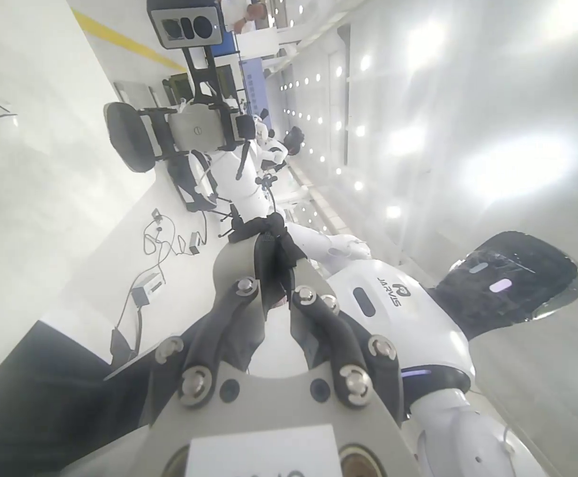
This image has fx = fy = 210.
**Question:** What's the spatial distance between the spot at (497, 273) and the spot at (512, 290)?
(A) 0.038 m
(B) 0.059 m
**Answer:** A

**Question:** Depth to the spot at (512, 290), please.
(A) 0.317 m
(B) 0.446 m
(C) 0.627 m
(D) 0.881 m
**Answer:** B

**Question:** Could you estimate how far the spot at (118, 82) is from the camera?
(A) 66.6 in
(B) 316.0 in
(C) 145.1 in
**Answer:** A

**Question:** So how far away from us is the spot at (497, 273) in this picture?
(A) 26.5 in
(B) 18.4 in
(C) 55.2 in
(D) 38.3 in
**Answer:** B

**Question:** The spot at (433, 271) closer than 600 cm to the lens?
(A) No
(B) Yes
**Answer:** B

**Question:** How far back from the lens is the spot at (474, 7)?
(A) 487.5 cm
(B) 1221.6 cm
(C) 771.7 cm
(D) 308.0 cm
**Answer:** D

